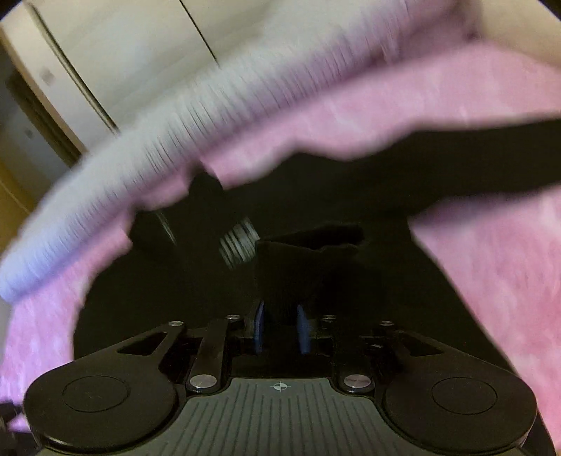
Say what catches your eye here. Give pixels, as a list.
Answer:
- sleeve cuff (302, 266)

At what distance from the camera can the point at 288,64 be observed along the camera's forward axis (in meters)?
0.356

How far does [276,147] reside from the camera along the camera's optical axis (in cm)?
33.8

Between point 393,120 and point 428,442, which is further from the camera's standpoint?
point 393,120

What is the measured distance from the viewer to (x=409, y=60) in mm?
385

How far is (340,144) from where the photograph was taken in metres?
0.292

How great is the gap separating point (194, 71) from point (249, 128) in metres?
1.271

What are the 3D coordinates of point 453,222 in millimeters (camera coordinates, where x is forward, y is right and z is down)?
(193, 158, -19)

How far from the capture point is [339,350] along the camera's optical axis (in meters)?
0.071

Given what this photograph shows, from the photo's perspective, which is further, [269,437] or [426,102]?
[426,102]

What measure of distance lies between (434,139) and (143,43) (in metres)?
1.632

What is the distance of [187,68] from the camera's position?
123.7cm

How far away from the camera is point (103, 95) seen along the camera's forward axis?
1.160 meters

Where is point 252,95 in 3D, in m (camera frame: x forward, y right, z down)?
(0.382, -0.037, -0.245)

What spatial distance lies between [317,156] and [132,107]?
1557 mm

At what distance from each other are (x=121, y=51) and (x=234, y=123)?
1.401 m

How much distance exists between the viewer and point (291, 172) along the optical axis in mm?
297
